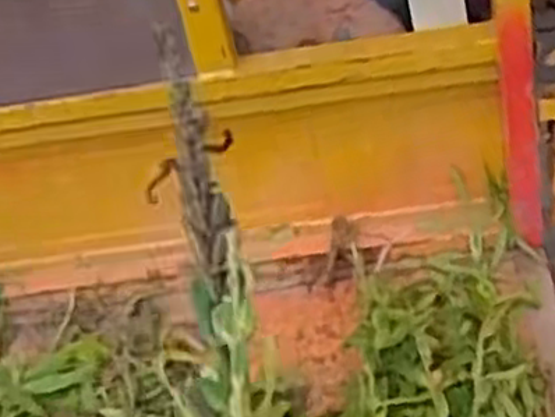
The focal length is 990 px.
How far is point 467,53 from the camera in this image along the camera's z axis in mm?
894

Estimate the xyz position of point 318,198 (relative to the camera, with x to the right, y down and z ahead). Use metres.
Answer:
(0.043, -0.010, 1.034)

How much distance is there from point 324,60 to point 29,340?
432 millimetres

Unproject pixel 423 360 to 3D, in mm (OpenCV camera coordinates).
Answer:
(128, 133, 870)

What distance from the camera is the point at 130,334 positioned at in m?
1.047

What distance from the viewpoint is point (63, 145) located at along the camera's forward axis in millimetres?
988

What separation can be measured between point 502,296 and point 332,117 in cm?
24.2

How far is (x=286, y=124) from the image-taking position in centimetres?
95.6

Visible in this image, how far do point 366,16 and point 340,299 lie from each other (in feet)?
1.124

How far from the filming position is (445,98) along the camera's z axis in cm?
93.4

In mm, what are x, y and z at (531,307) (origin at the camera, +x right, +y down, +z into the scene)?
(247, 96, 949)

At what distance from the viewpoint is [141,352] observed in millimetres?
1012

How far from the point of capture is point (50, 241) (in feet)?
3.592

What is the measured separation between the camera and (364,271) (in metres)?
1.038

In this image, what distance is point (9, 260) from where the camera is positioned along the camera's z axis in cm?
110.8

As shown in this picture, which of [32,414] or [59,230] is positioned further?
[59,230]

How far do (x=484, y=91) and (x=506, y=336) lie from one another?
23.2 cm

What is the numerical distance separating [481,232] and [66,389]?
44.4 cm

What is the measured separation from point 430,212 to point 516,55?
8.72 inches

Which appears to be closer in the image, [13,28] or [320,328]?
[13,28]
